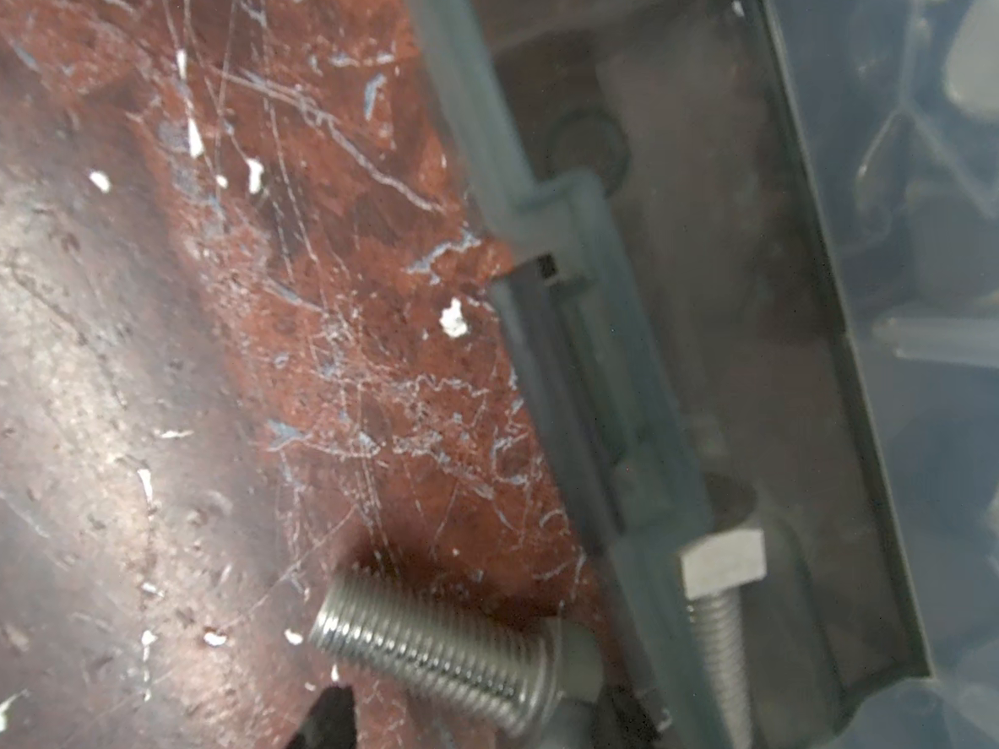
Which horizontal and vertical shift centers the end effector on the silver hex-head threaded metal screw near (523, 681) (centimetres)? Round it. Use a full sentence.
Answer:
Lining up the fingers on the silver hex-head threaded metal screw near (523, 681) means moving them 1 cm right and 0 cm up.
